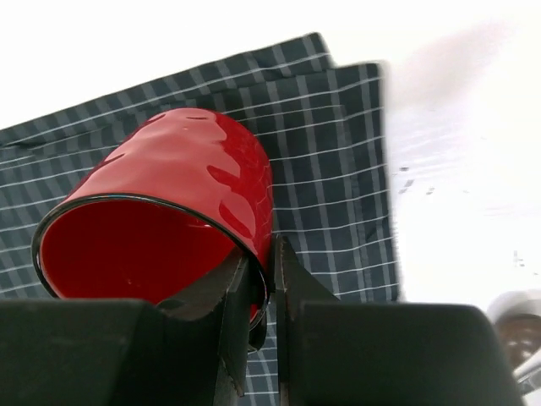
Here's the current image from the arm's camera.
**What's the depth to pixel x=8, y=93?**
Depth: 22 centimeters.

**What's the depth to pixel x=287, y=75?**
Depth: 19 centimeters.

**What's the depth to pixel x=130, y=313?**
Depth: 4 centimeters.

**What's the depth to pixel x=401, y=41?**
Depth: 17 centimeters.

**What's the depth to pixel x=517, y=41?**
Depth: 17 centimeters.

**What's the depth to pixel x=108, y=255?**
Depth: 15 centimeters.

